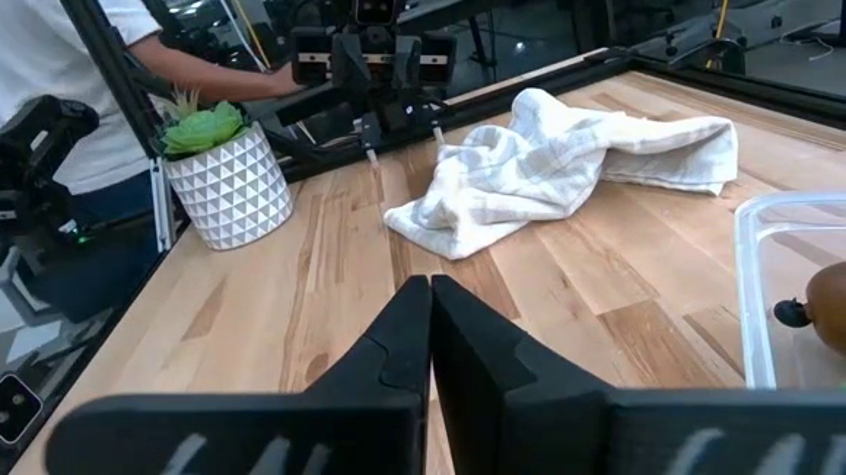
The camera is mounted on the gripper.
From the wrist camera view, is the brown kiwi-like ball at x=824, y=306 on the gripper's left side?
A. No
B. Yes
A.
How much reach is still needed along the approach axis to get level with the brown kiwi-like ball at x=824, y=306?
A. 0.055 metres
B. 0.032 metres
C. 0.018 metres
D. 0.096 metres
D.
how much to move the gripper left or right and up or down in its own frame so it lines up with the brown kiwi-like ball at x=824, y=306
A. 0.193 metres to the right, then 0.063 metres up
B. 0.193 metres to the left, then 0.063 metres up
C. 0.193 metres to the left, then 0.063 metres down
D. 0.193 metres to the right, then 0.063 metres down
D.
